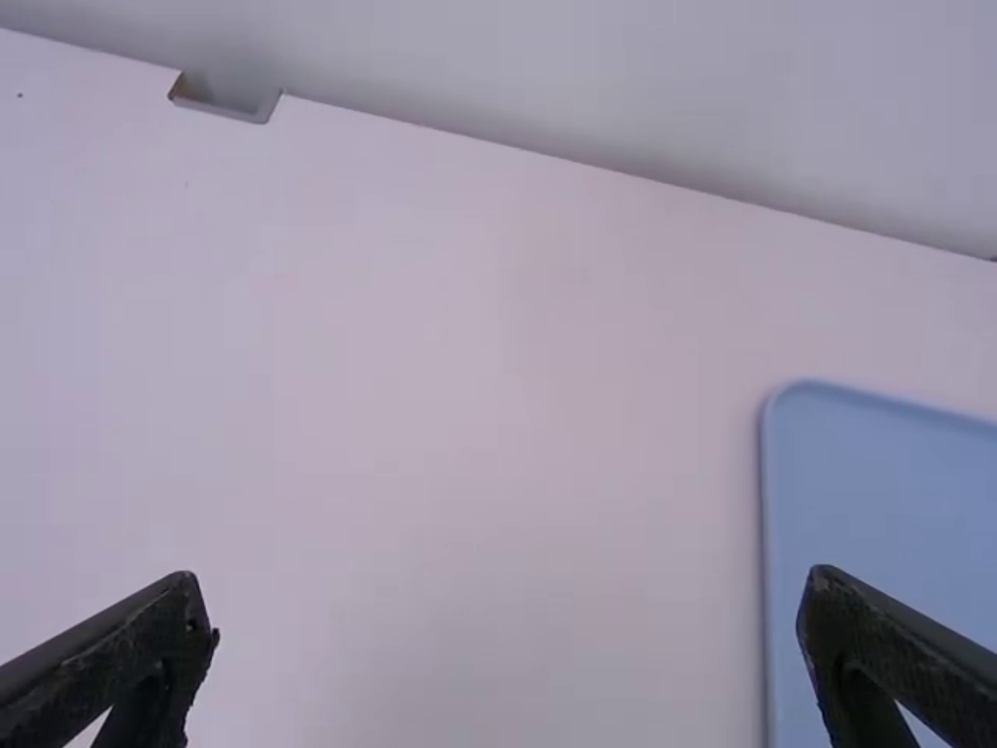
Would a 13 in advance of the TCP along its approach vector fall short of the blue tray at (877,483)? No.
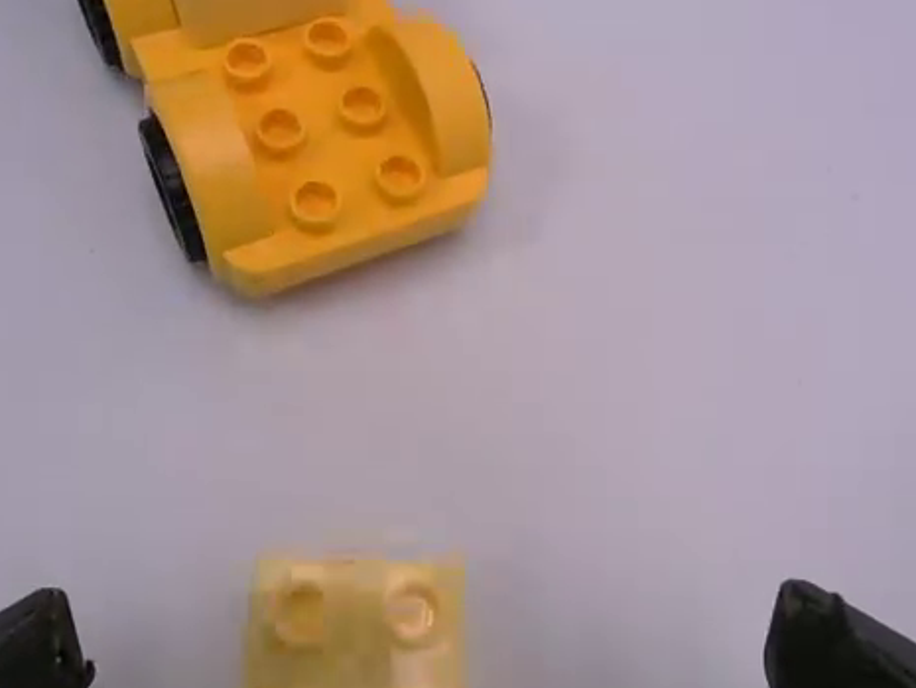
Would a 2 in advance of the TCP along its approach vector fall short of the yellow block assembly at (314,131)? Yes.
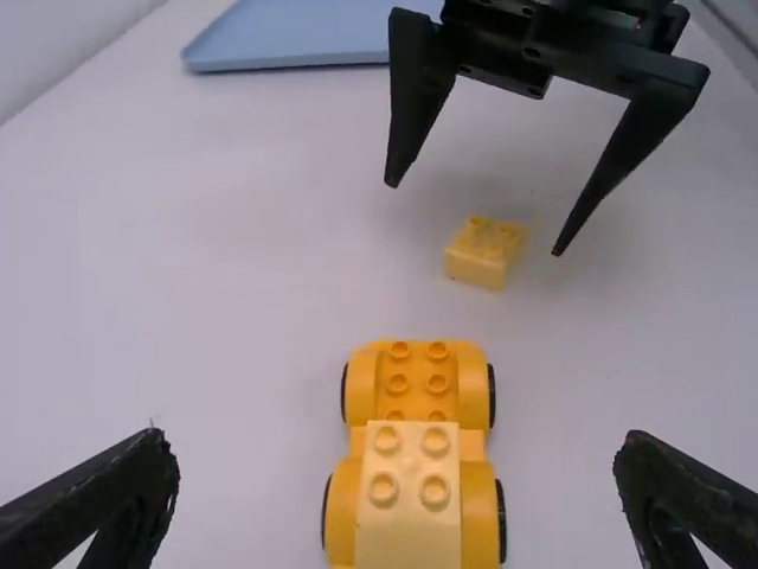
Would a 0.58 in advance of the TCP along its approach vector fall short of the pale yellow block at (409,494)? Yes.
